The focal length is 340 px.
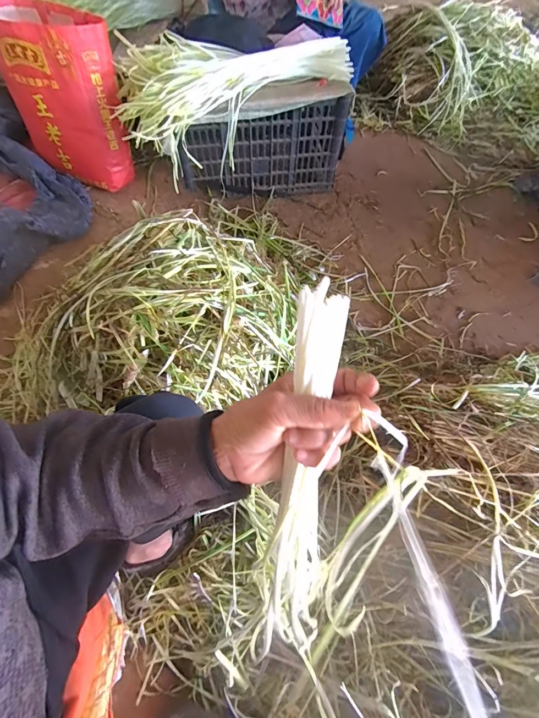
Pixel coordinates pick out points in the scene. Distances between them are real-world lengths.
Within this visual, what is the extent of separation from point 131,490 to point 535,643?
26.40 inches

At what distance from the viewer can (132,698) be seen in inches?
23.13

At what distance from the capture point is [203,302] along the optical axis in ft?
1.97

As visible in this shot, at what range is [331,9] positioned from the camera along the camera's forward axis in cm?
109.4

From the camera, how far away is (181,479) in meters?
0.26

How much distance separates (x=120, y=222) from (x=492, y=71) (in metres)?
1.58

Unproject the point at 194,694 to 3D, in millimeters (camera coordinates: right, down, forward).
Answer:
(-128, 575, 589)

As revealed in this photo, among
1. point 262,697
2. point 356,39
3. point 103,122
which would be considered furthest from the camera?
point 356,39

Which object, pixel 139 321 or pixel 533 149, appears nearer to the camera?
pixel 139 321

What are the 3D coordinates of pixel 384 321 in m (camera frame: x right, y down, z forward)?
(0.317, -0.104, 0.949)

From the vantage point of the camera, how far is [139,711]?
58.8 cm

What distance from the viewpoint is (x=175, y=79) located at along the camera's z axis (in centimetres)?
83.6

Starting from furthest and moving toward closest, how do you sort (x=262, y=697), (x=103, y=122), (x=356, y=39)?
(x=356, y=39) > (x=103, y=122) > (x=262, y=697)

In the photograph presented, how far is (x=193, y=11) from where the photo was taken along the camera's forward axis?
107.1cm

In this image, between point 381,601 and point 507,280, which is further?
point 507,280

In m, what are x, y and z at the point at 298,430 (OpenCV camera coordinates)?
(0.020, 0.048, 0.232)

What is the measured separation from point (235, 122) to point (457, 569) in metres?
1.12

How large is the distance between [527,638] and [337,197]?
1183mm

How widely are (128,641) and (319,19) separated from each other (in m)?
1.71

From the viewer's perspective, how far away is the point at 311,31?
110.5 centimetres

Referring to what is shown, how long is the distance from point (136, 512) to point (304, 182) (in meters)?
1.14

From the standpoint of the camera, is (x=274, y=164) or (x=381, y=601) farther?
(x=274, y=164)

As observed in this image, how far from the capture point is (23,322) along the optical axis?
90.5cm
